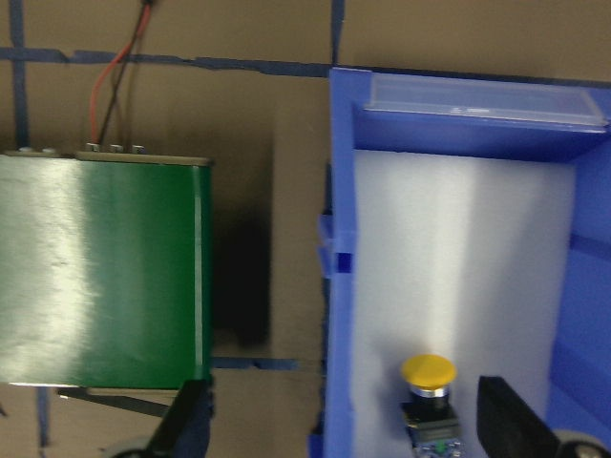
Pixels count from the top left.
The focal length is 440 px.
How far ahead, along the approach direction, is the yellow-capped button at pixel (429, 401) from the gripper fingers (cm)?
15 centimetres
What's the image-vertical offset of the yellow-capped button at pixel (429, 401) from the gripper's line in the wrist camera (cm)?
8 centimetres down
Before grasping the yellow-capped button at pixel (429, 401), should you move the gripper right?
Yes
